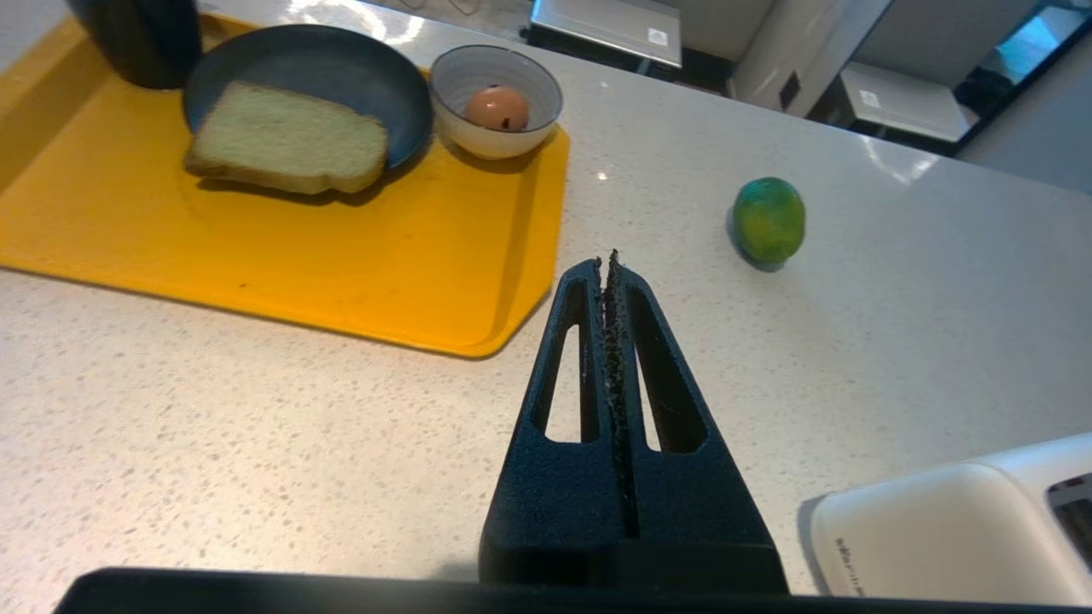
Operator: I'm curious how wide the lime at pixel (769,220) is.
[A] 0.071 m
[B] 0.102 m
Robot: A
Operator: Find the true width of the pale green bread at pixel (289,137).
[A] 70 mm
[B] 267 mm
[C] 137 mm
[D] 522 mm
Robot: C
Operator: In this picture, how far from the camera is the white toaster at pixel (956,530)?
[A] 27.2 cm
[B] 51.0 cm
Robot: A
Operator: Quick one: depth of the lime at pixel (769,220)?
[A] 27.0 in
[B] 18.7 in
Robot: B
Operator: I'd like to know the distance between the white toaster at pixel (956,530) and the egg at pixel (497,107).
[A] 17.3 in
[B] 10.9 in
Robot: A
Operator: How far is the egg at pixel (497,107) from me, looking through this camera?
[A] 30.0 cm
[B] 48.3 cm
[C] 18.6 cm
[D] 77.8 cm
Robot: B
